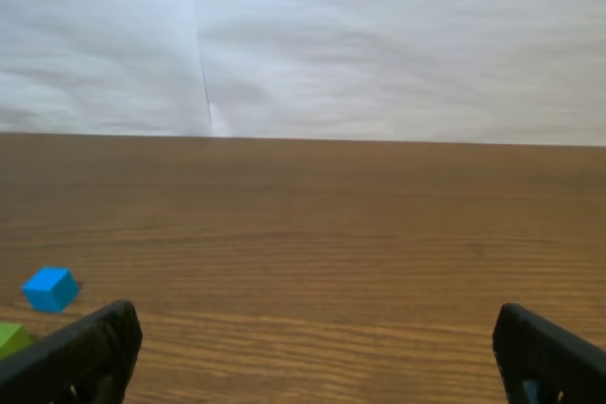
Please report the left/right offset of the small green cube at 2,338 from the gripper. Answer: Left: 22.6 centimetres
Which way, up or down in its own camera frame, should the end effector shift to point directly at the small green cube at 2,338? Answer: Down
How far must the arm move sideways so the gripper is aligned with the small blue plastic cube at 50,289? Answer: Left: 22.6 centimetres
